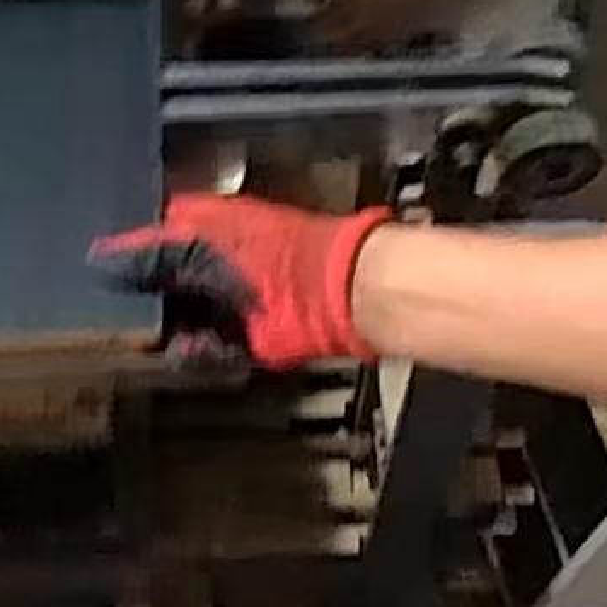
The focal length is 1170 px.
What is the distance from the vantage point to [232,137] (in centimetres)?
70.4

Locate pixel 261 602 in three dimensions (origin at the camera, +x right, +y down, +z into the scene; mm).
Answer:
(-49, 352, 1357)

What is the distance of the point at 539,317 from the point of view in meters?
0.499

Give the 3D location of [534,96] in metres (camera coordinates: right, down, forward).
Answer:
(0.133, -0.119, 0.696)

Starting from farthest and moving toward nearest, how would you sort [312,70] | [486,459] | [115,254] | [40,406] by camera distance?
[486,459]
[40,406]
[312,70]
[115,254]

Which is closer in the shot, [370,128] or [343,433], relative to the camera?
[370,128]

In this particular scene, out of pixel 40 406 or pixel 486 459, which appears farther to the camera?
pixel 486 459

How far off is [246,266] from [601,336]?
0.532 ft

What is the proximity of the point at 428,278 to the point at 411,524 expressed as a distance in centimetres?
91.0

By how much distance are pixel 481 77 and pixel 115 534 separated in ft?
1.701

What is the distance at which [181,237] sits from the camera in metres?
0.566

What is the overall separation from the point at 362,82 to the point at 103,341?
9.13 inches

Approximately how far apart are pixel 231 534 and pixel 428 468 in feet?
1.333

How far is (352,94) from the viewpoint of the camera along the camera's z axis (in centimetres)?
69.2

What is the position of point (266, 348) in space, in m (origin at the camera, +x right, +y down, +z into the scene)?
(-0.018, 0.022, 0.574)

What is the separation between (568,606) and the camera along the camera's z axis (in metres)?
1.361

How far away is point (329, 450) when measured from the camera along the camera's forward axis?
3.440ft

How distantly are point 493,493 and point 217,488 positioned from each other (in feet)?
0.782

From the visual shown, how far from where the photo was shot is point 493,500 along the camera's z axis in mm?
984

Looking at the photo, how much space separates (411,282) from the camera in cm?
52.5

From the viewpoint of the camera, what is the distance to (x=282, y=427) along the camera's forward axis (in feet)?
3.409

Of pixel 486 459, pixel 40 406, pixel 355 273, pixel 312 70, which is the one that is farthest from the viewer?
pixel 486 459
